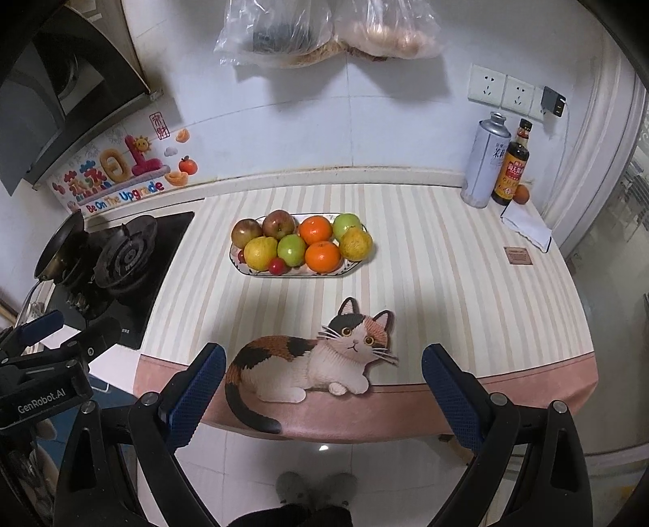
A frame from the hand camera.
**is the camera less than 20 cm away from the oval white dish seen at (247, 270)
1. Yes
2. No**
2

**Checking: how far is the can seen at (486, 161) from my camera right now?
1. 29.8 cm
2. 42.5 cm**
2

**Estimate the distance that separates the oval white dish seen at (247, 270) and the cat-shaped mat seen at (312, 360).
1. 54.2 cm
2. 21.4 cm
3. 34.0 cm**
2

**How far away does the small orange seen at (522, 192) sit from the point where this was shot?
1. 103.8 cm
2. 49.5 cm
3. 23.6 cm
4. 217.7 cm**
2

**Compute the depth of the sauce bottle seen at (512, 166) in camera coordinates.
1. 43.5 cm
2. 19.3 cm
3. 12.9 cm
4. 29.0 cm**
1

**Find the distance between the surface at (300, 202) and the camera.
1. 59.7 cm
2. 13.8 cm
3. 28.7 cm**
1

